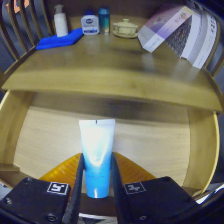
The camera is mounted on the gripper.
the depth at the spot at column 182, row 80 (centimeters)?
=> 19.7 cm
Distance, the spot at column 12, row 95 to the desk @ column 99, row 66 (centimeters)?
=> 22.9 cm
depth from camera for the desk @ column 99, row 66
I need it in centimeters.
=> 20.4 cm
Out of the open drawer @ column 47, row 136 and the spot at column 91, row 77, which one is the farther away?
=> the open drawer @ column 47, row 136
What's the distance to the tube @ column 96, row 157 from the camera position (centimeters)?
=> 12.5 cm
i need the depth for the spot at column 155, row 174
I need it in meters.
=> 0.210 m
